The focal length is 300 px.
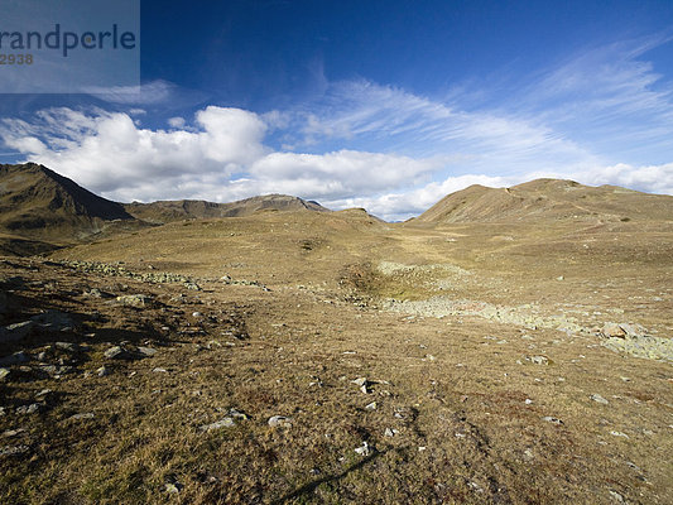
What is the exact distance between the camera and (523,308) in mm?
25944

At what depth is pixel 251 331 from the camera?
16.6 metres

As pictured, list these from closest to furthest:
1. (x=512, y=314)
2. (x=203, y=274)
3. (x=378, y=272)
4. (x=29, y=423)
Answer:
(x=29, y=423) < (x=512, y=314) < (x=203, y=274) < (x=378, y=272)

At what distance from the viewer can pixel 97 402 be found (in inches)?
310

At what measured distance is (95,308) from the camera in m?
14.5

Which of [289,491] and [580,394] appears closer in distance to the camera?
[289,491]

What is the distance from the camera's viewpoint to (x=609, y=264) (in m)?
38.6

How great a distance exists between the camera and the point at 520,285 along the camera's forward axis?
111ft

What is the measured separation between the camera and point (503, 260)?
46.6 metres

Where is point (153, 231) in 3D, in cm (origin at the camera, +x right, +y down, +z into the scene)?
(-4285, -474, 6899)

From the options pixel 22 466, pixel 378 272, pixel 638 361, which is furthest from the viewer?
pixel 378 272

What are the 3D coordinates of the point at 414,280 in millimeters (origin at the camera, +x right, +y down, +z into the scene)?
(10607, 3948, 41317)

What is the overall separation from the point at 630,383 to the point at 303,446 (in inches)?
544

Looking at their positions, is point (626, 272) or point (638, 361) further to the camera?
point (626, 272)

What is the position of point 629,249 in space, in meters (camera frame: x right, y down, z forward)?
(40.18, -0.36, 42.49)

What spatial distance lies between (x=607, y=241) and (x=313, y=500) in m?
59.8

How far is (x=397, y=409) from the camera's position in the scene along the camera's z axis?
9629mm

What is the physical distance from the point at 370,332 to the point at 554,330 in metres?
12.3

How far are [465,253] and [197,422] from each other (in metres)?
56.0

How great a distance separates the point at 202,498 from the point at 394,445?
466 centimetres

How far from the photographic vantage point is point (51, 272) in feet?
74.0

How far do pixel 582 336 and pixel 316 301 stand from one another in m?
18.8

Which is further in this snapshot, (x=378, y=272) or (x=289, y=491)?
(x=378, y=272)
